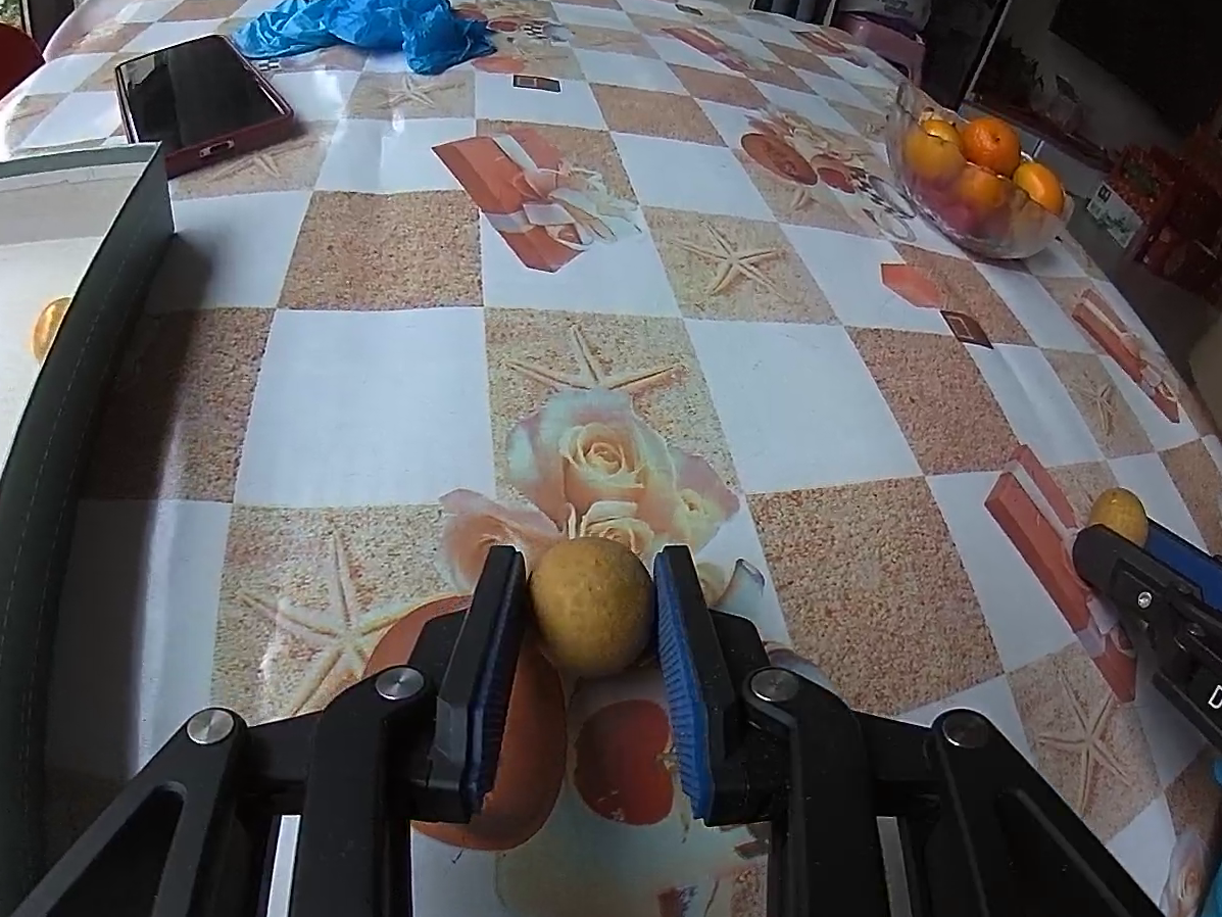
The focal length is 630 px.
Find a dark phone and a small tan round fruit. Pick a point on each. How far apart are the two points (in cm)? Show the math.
Dark phone: at (201, 99), depth ≈ 23.2 cm
Small tan round fruit: at (591, 605), depth ≈ 10.2 cm
Gap in the image plane ≈ 25.7 cm
Depth gap = 23.2 − 10.2 = 13.0 cm
Total distance = √(gap in the image plane² + depth gap²) = √(25.7² + 13.0²) = 28.8 cm
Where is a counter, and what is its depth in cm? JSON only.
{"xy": [380, 359], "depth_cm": 16.4}
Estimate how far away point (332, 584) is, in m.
0.122
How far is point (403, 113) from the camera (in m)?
0.260
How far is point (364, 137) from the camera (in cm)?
24.1
